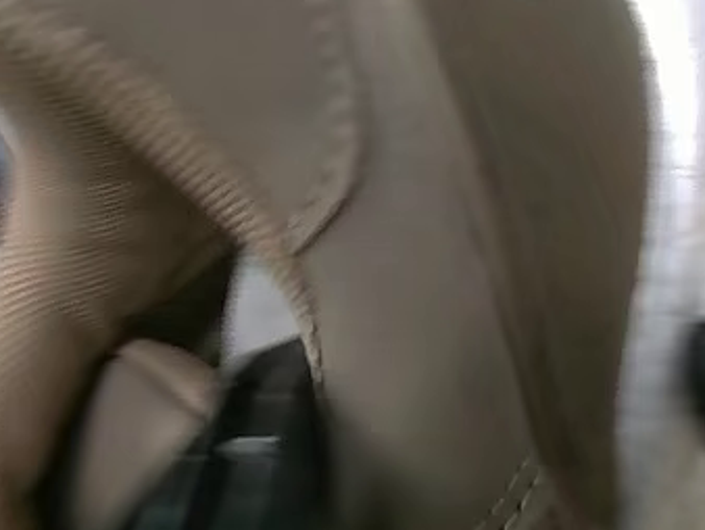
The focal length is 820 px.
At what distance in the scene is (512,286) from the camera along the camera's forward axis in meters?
0.089

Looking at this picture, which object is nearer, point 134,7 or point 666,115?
point 134,7

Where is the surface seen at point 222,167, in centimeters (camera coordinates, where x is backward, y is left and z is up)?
(-8.3, 1.3, 1.0)

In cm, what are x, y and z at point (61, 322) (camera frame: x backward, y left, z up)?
(-9.4, 3.2, -0.6)

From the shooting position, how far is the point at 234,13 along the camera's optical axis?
82 mm

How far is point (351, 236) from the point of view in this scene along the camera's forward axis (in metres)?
0.086

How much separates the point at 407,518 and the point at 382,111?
4.4cm

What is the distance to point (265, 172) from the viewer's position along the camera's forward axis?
8.4 centimetres

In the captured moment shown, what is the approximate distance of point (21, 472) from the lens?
0.096 meters

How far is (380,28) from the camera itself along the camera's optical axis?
86 millimetres

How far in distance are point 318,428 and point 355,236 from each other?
22 millimetres

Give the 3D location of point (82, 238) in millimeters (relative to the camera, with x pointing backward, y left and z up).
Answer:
(-92, 29, 3)

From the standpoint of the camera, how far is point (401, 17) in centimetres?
8.5

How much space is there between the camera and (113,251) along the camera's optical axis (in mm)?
93

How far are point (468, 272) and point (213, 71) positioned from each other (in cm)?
3.3

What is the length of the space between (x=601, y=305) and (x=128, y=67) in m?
0.057

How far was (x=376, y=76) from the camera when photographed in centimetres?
8.5

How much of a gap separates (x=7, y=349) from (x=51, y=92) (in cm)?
3.1

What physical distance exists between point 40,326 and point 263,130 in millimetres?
34
